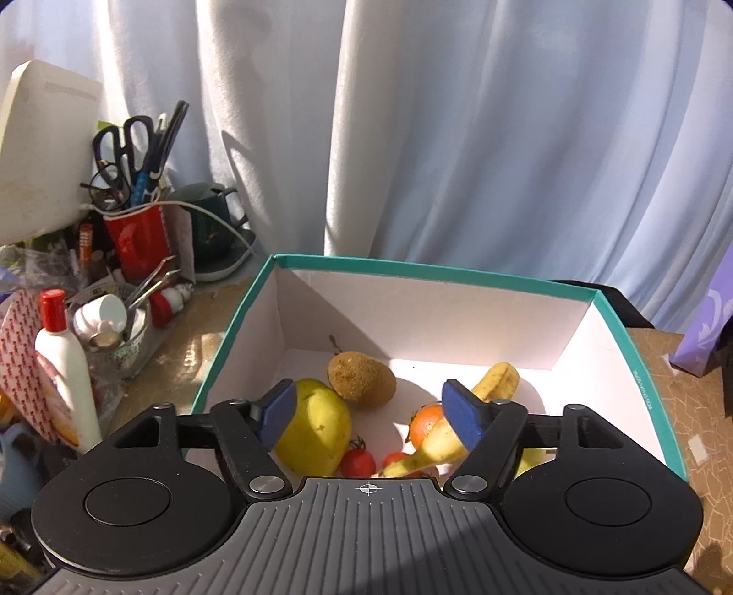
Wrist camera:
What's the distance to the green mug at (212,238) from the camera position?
About 42.1 centimeters
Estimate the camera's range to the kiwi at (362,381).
About 23.5 centimeters
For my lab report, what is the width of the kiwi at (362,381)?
About 3.4 centimeters
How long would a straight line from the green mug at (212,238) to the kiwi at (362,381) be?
About 30.9 centimeters
